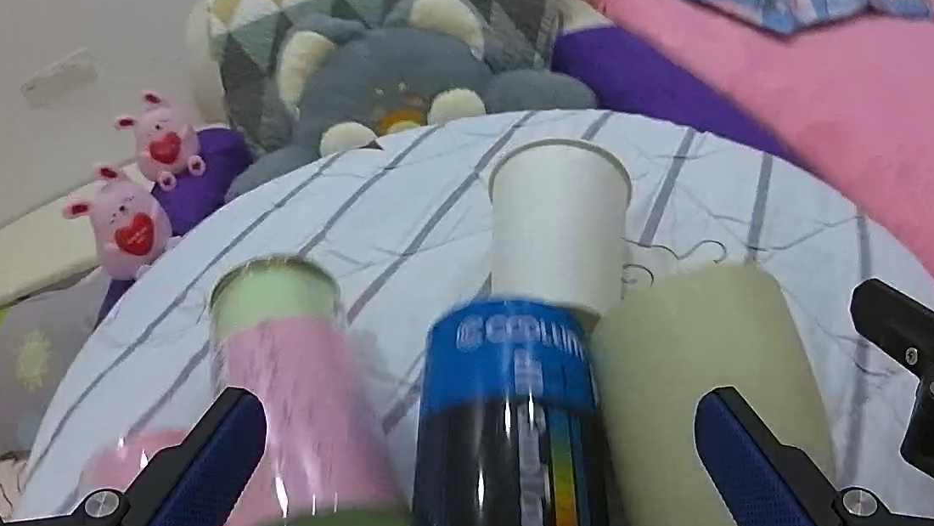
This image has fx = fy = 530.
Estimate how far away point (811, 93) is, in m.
0.63
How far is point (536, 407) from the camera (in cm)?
15.4
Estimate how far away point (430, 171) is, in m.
0.37
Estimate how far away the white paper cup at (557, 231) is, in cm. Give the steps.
Actual span ≈ 5.8 cm
Endpoints: (492, 225), (623, 238)
Span in pixels = √((623 − 492)² + (238 − 225)²) = 132 px
Distance = focal length × actual span ÷ span in pixels = 530 × 5.8 ÷ 132 = 23.3 cm
